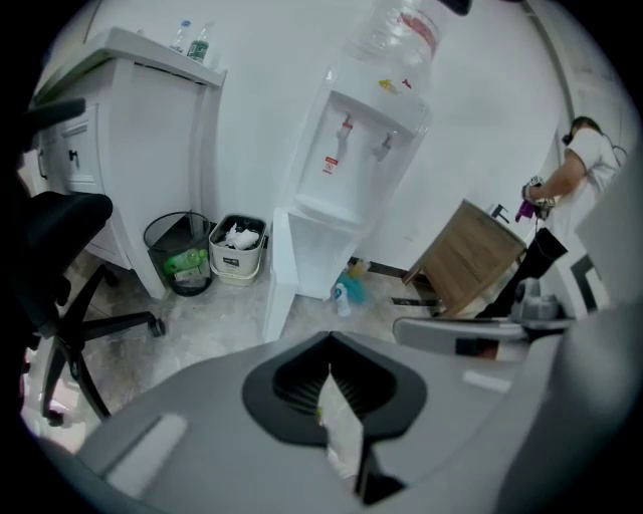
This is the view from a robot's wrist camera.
Question: From the camera, how far is the open door at pixel (x=279, y=270) in cm?
Answer: 25.7 cm

Question: From the camera, how far is the spot at (x=183, y=254) in cm?
Answer: 41.6 cm

Question: From the camera, how far is the spot at (x=397, y=130) in cm?
Answer: 29.8 cm

